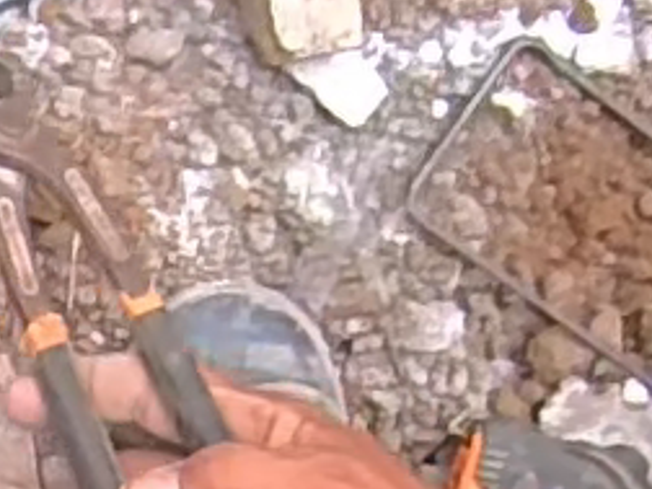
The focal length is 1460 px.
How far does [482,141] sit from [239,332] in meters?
0.121

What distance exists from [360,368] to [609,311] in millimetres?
101

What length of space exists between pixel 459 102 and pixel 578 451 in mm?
135

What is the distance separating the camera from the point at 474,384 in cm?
57.5

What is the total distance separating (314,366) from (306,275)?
0.047 metres

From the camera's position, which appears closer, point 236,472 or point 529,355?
point 236,472

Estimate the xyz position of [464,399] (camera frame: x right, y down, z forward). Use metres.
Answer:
(0.052, 0.060, 0.573)

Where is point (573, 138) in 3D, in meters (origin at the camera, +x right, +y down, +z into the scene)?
(0.091, -0.039, 0.572)

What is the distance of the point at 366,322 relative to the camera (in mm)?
559

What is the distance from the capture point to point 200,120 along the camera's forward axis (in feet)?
1.787

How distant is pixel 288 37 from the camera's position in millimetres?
509

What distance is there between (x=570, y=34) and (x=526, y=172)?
0.052 meters

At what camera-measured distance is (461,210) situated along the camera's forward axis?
1.851 ft

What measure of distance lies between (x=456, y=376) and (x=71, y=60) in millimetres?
190

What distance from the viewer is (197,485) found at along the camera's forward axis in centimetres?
40.8

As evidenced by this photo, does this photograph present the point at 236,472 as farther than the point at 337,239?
No

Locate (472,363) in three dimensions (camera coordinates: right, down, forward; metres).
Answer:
(0.055, 0.046, 0.577)

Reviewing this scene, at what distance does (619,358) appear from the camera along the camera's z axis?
0.588 metres

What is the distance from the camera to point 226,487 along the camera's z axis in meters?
0.405

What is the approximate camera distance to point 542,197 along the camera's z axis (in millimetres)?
579
